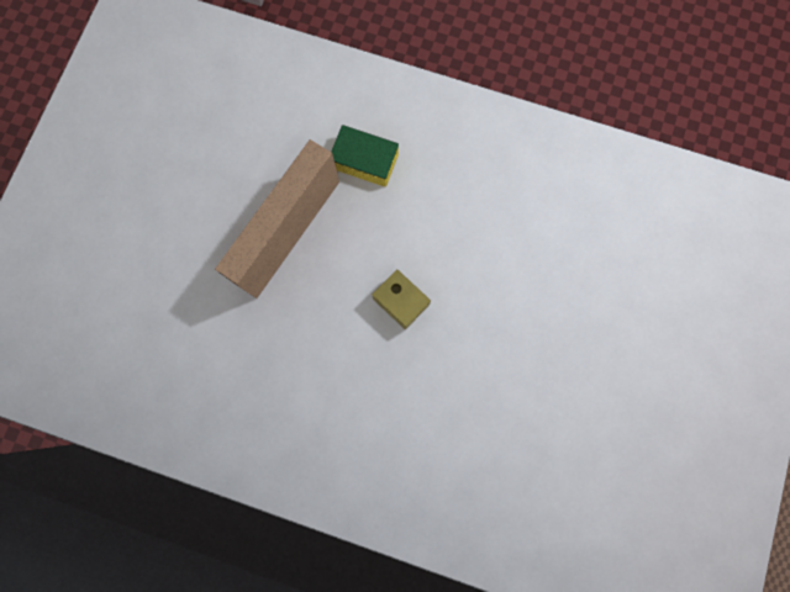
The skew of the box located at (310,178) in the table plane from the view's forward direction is 33°.
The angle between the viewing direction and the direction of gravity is 11°.
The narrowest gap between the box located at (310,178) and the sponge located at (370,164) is 1.2 cm.
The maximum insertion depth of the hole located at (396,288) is 2.4 cm.
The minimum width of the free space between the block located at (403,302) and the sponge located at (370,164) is 15.0 cm.
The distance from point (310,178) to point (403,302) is 22.8 cm.
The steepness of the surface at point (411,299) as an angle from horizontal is 0°.
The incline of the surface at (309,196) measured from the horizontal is 89°.
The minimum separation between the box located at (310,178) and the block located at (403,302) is 15.5 cm.
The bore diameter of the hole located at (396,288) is 1.7 cm.
